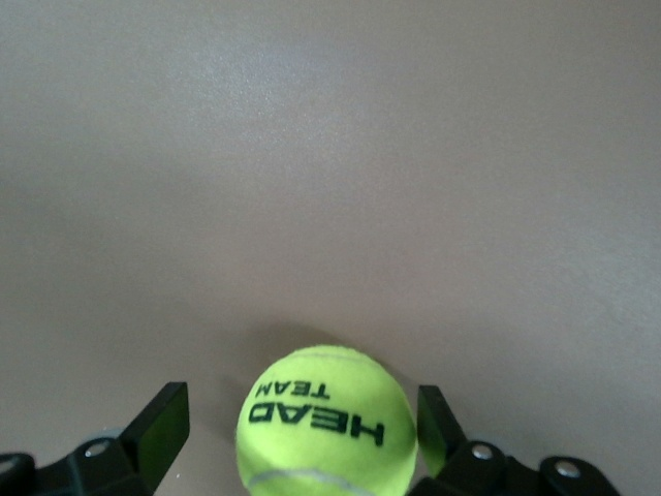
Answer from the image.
The spot at (225, 308) or the ball at (327, 423): which one is farther away from the camera?
spot at (225, 308)
What depth would a depth sensor at the camera report for the spot at (384, 300)? (Unit: inches) Leave out the unit.
7.1
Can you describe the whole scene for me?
A bright yellow-green tennis ball with black HEAD TEAM lettering, seen upside down, rests at the bottom of the view between two black gripper fingers. The rest of the picture is a smooth, plain greyish-beige surface with soft reflections of light and a faint shadow around the ball.
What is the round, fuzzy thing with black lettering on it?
A tennis ball
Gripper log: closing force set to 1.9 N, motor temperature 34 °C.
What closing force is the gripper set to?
The gripper's closing force is set to 1.9 N.
Give me the direct distance from the spot at (384, 300) to the spot at (335, 147). (Unit: inches) Leave out the unit.
2.9
How far is the ball at (327, 423) away from the spot at (88, 315)? (Unit: inches) Leave out the unit.
5.2
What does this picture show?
A yellow-green HEAD tennis ball sits between two black gripper fingers on a plain greyish-beige surface.
